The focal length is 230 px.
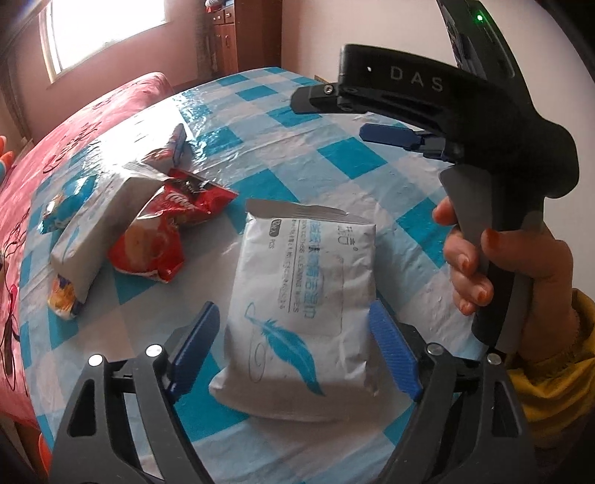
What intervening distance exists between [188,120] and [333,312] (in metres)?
0.323

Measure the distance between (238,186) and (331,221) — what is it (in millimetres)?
96

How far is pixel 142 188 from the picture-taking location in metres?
0.143

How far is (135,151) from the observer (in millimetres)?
243

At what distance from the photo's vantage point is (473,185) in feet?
0.307

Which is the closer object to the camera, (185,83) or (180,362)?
(180,362)

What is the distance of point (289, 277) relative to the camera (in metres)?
0.124

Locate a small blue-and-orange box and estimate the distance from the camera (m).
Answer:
(179, 145), 0.212 m

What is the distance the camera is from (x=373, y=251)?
0.137 metres

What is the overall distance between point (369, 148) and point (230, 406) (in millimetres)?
268

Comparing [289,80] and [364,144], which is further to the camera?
[289,80]

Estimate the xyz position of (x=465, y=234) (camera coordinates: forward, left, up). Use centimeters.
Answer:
(10.5, -10.0, 0.5)

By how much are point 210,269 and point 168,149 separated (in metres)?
0.140

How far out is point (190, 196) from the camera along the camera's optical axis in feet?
0.532

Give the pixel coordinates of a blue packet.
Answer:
(63, 208)

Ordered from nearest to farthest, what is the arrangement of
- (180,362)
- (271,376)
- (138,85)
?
(180,362) < (271,376) < (138,85)

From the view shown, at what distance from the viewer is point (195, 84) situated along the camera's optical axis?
1841 millimetres

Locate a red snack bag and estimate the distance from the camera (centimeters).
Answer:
(167, 231), 13.9 centimeters

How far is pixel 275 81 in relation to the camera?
35.6 cm

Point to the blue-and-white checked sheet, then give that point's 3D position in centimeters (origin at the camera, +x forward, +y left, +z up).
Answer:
(335, 156), at (22.3, -4.3, 9.0)

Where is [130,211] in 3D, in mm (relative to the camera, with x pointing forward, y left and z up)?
(142, 126, 25)
